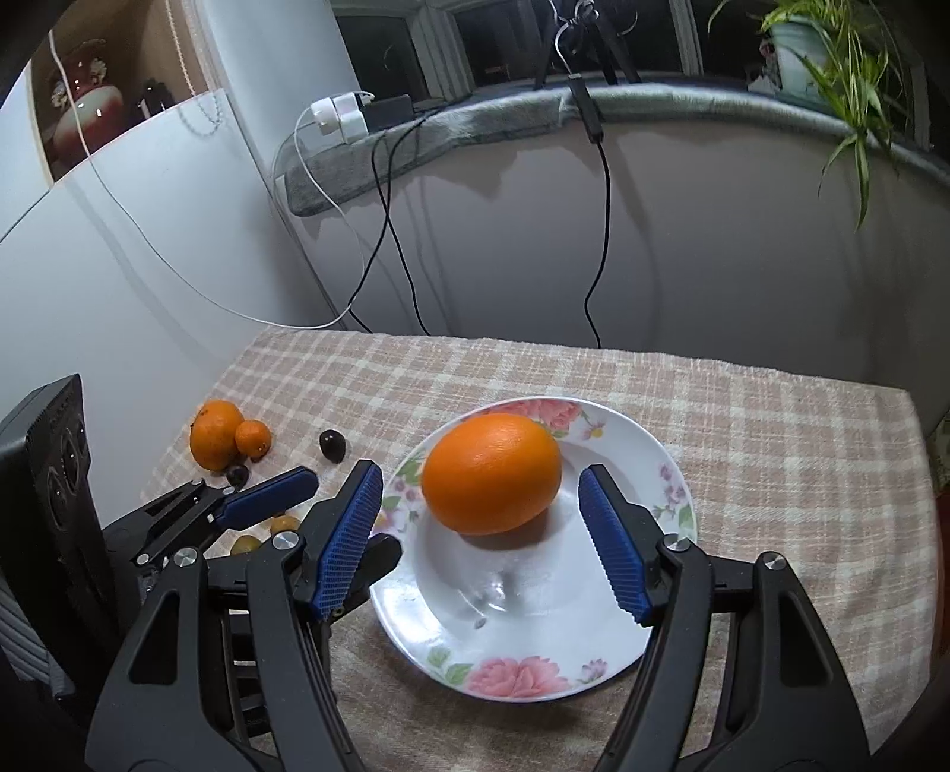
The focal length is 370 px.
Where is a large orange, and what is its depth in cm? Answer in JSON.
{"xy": [493, 472], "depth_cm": 16.8}
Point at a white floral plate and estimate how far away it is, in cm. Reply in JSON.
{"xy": [535, 600], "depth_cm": 16.8}
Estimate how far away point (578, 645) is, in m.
0.134
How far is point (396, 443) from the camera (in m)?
0.280
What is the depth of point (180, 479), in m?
0.308
